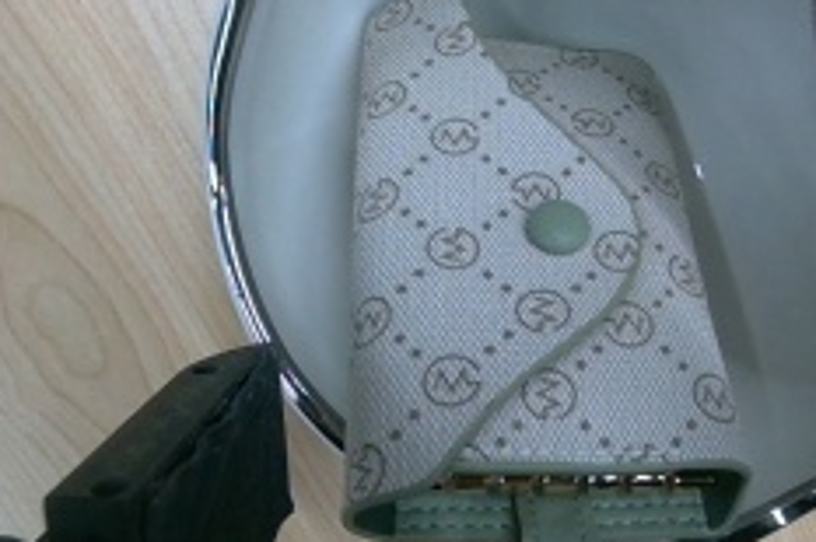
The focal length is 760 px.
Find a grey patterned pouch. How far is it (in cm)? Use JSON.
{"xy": [544, 424], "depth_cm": 11.3}
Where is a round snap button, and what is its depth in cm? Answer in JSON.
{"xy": [555, 222], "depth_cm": 12.4}
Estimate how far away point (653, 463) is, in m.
0.11
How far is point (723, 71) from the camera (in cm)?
15.4
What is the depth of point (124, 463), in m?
0.07
